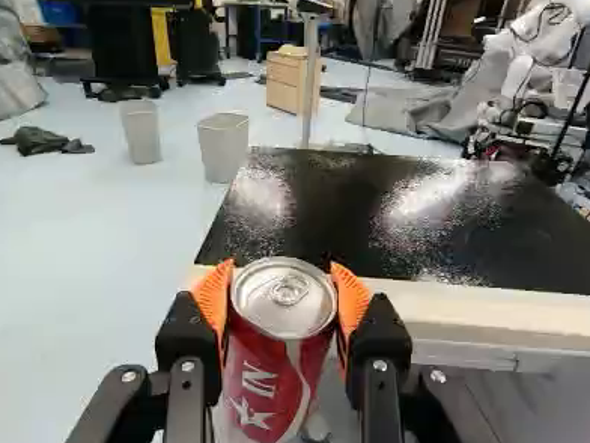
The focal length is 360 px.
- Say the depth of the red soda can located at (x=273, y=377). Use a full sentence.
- Relative to the camera, the red soda can located at (x=273, y=377) sits at a depth of 0.6 ft.
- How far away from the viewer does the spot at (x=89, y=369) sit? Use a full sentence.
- In this image, the depth of the spot at (x=89, y=369) is roughly 3.7 ft.
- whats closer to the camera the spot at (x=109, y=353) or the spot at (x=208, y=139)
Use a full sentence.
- Between the spot at (x=109, y=353) and the spot at (x=208, y=139), the one closer to the camera is the spot at (x=109, y=353).
